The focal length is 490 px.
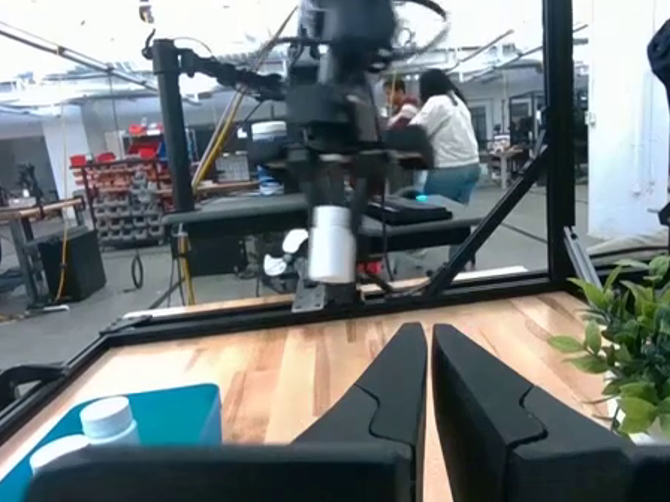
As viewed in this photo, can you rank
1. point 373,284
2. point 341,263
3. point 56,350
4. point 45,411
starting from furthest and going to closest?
point 56,350, point 373,284, point 45,411, point 341,263

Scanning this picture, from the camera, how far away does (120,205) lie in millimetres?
4322

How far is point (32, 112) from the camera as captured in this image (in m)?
4.24

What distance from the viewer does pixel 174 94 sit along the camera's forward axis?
1010 millimetres

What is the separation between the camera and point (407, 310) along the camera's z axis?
78.9cm

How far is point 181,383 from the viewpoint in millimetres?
642

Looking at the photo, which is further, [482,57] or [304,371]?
[482,57]

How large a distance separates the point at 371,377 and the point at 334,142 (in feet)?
1.23

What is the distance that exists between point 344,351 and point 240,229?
0.56 metres

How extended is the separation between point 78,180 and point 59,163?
0.645 ft

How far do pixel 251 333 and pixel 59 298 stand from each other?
3529 mm

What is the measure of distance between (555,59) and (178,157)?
766 mm

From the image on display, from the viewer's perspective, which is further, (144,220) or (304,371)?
(144,220)

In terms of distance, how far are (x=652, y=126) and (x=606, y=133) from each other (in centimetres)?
29.4

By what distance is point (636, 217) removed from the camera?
3246mm

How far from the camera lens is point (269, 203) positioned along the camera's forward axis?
114.1 cm

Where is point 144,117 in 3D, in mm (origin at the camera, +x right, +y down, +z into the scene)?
(-1604, -1136, 4306)

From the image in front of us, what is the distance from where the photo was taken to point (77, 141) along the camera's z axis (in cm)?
431.9

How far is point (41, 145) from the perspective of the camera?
13.988 feet

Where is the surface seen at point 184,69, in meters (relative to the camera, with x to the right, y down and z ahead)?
(-0.289, -0.353, 0.978)

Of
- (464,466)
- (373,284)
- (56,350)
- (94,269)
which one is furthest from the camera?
(94,269)

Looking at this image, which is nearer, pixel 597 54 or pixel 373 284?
pixel 373 284

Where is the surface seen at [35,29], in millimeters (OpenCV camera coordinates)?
(-2325, -1734, 4042)
